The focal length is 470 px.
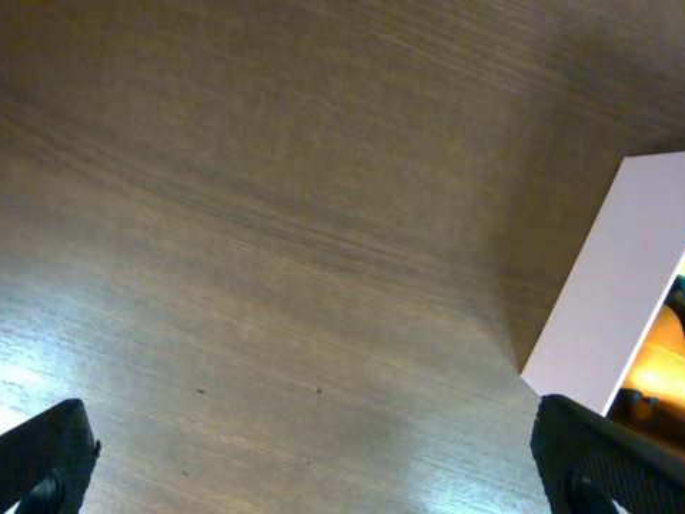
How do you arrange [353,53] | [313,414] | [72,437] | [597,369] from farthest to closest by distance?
[313,414] > [353,53] > [597,369] > [72,437]

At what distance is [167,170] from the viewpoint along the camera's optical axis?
1.180ft

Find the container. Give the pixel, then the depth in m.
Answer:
(624, 270), 0.306 m

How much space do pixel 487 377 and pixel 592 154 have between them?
0.188 metres

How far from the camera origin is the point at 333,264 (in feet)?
1.204

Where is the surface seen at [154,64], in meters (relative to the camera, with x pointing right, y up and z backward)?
(-0.145, 0.148, -0.350)

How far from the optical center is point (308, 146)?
0.355 metres

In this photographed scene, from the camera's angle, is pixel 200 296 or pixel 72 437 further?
pixel 200 296

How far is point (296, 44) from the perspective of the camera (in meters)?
0.346

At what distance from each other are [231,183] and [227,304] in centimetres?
9.8

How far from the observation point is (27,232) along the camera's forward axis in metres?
0.368

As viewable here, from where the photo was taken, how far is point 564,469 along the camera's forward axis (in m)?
0.087

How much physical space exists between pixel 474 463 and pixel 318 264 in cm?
20.9

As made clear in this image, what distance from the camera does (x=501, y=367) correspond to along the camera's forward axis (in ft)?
1.231

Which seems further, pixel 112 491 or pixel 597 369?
pixel 112 491

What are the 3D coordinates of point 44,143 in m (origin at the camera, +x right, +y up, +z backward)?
(-0.239, 0.091, -0.359)

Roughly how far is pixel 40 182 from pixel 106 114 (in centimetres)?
7.9

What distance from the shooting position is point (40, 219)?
367mm
